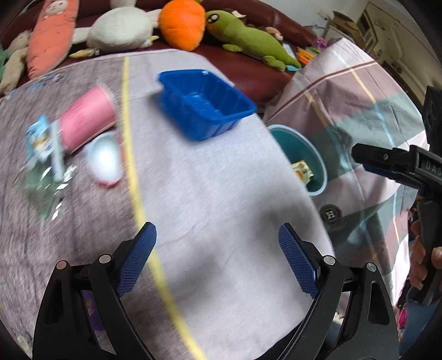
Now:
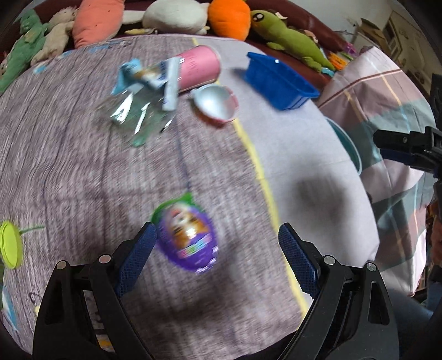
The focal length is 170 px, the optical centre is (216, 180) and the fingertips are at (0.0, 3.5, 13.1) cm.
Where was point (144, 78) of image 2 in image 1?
[36, 151]
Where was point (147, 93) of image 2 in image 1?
[41, 166]
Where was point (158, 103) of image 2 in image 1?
[50, 175]
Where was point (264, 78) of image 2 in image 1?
[176, 106]
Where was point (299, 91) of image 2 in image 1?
[213, 120]
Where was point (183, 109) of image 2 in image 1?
[81, 168]
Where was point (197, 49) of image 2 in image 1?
[88, 93]
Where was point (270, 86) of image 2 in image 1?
[182, 115]
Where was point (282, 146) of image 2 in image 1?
[186, 198]
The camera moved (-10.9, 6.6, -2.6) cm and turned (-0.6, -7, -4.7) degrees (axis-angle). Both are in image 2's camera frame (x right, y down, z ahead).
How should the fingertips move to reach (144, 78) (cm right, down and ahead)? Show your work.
Same point in image 1: (36, 151)
Lens distortion: too large to triangulate
Depth ~ 15.8 cm
Right of the camera ~ -8.2 cm
Down from the camera ~ -11.7 cm
Offset = (right, down, depth) - fingertips = (-8.2, -11.7, 15.8) - (0.0, 3.5, 13.1) = (-8.2, -15.2, 2.7) cm
Is that point where the fingertips would close? no
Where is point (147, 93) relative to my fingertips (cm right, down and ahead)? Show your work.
Same point in image 1: (41, 166)
Lens distortion: too large to triangulate
Depth ~ 16.4 cm
Right of the camera ~ -7.8 cm
Down from the camera ~ -9.8 cm
Offset = (right, down, depth) - fingertips = (-7.8, -9.8, 16.4) - (0.0, 3.5, 13.1) = (-7.8, -13.3, 3.3) cm
Is that point where the fingertips would close? no
